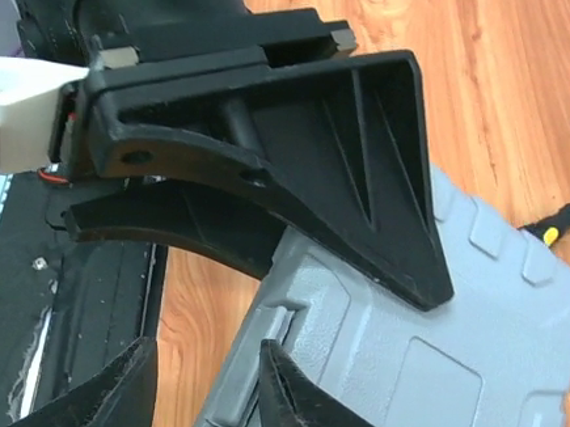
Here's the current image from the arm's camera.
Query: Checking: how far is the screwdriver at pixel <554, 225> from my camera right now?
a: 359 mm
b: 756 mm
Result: a
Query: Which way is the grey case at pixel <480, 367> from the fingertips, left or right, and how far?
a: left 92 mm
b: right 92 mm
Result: b
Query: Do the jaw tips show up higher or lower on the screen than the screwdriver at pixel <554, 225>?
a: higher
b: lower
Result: b
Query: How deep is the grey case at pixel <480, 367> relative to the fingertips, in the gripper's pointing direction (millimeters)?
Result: 8 mm.
